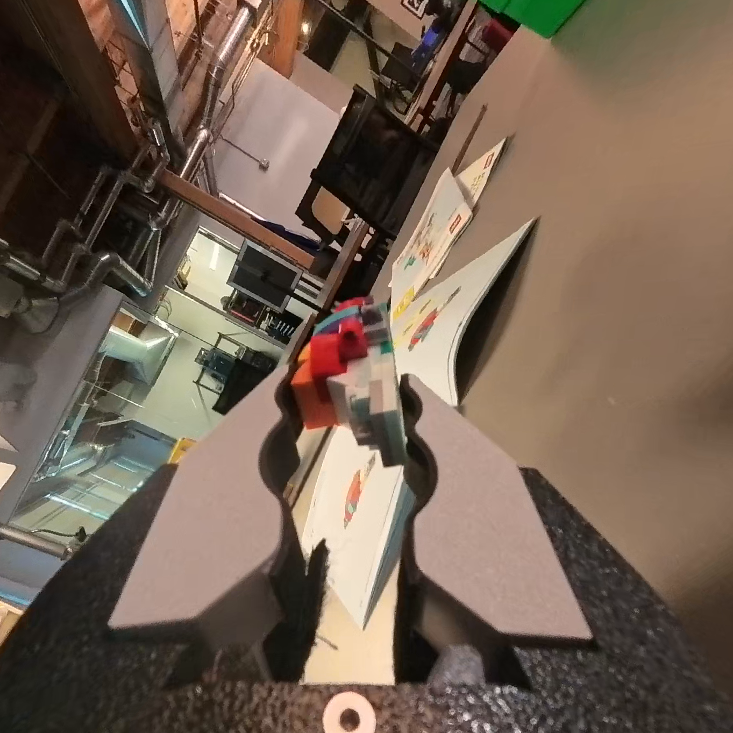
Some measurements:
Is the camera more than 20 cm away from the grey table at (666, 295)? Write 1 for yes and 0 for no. 0
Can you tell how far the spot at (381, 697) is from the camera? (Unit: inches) About 2 in.
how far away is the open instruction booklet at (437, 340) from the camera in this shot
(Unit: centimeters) Somewhere near 27 cm.
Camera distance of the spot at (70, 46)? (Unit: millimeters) The camera is 3223 mm from the spot at (70, 46).
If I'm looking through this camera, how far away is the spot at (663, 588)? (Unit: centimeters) Roughly 10 cm.
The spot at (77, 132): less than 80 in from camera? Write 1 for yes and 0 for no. 0
